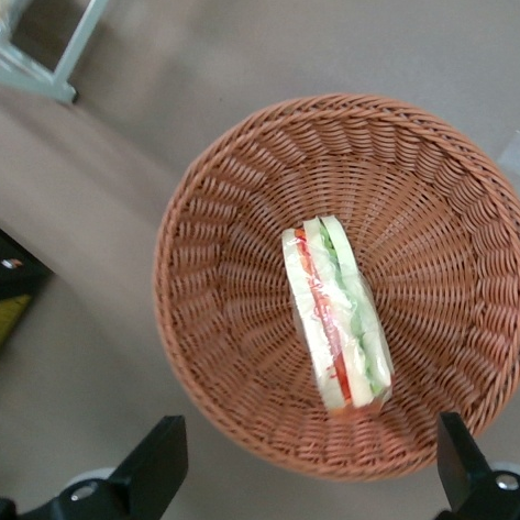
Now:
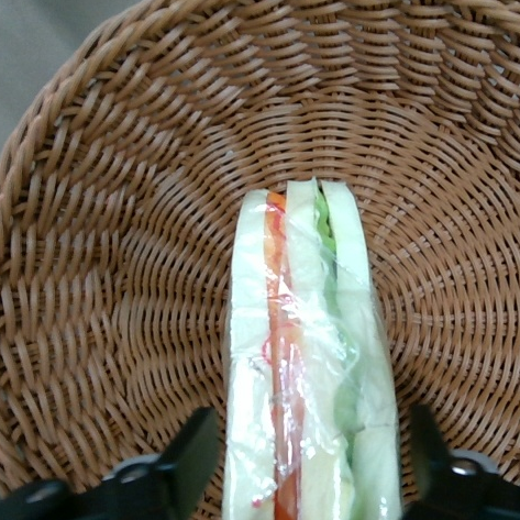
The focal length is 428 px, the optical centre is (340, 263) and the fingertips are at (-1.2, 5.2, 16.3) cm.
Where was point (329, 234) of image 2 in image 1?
[331, 247]
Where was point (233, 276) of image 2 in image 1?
[289, 277]
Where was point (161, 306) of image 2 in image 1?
[244, 270]
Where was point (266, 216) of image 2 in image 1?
[297, 245]
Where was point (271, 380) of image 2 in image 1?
[322, 323]
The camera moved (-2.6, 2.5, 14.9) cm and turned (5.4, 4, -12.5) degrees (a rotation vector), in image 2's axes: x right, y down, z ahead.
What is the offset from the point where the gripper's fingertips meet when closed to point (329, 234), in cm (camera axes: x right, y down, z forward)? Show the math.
Same point in image 1: (331, 247)
Lens distortion: small
With the camera's turn undone = (331, 247) rotated by (-5.4, -4, 12.5) degrees = (301, 282)
Shift in y = 282 - 234 = 48 px
Pixels from centre = 282 - 263 = 19 px
Depth = (focal length * move down - pixels from centre * move ahead) / shift = (428 * 2.5 - 19 * 14.9) / 48 = (1070 - 283.1) / 48 = 786.9 / 48 = 16.4 cm
Right of the camera = (x - centre x) * depth / focal length = (329 - 340) * 16.4 / 428 = -0.4 cm
Down from the camera = (y - centre y) * depth / focal length = (234 - 263) * 16.4 / 428 = -1.1 cm
Offset = (right, down, depth) - fingertips = (-0.4, -1.1, 16.4) - (-1.2, 5.2, 16.3) = (0.8, -6.3, 0.1) cm
Between the fingers? no
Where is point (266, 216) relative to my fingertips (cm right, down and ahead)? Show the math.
Same point in image 1: (297, 245)
Lens distortion: small
With the camera's turn undone = (297, 245) rotated by (-5.4, -4, 12.5) degrees = (267, 273)
Shift in y = 273 - 216 = 57 px
Pixels from centre = 273 - 263 = 10 px
Depth = (focal length * move down - pixels from centre * move ahead) / shift = (428 * 2.5 - 10 * 14.9) / 57 = (1070 - 149) / 57 = 921 / 57 = 16.2 cm
Right of the camera = (x - centre x) * depth / focal length = (266 - 340) * 16.2 / 428 = -2.8 cm
Down from the camera = (y - centre y) * depth / focal length = (216 - 263) * 16.2 / 428 = -1.8 cm
Offset = (right, down, depth) - fingertips = (-2.8, -1.8, 16.2) - (-1.2, 5.2, 16.3) = (-1.6, -7.0, -0.1) cm
Between the fingers? no
